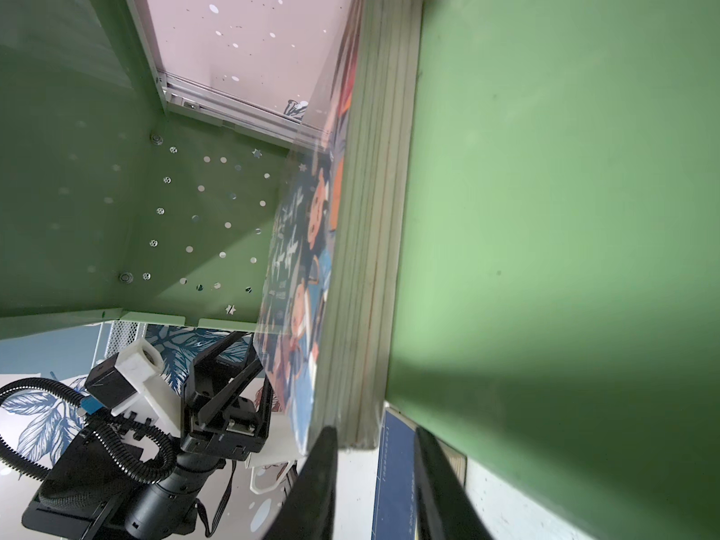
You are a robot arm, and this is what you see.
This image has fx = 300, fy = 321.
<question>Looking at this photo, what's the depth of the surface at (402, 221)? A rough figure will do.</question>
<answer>About 11cm from the camera.</answer>
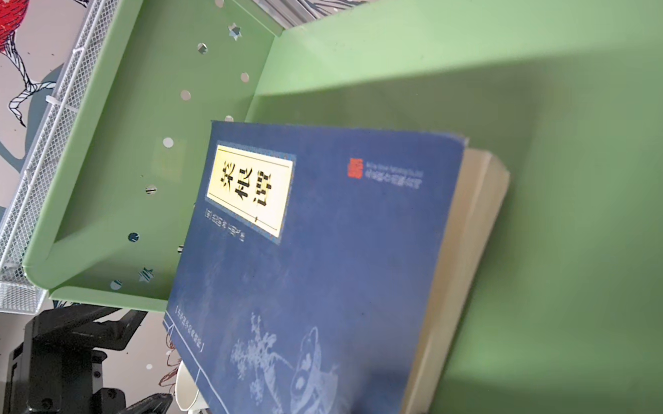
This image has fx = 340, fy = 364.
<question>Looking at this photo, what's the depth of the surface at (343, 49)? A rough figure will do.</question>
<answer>About 19cm from the camera.</answer>
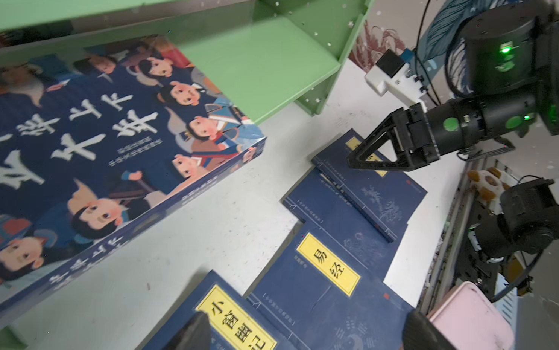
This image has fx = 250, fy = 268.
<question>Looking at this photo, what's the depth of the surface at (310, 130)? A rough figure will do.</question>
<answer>About 51cm from the camera.</answer>
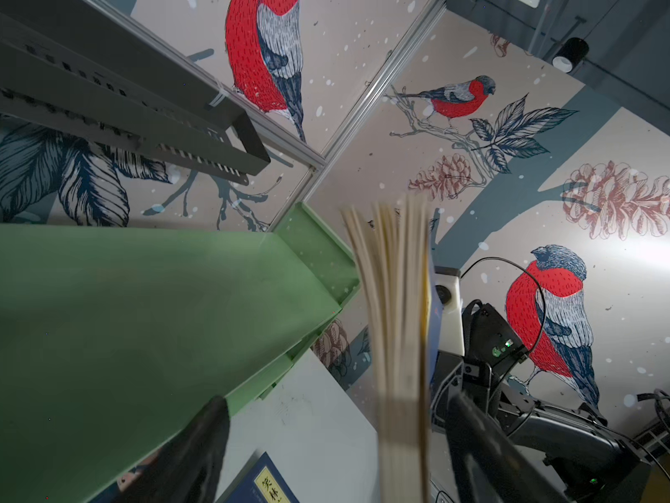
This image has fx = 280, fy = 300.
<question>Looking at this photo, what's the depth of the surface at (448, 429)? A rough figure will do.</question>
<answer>About 9cm from the camera.</answer>
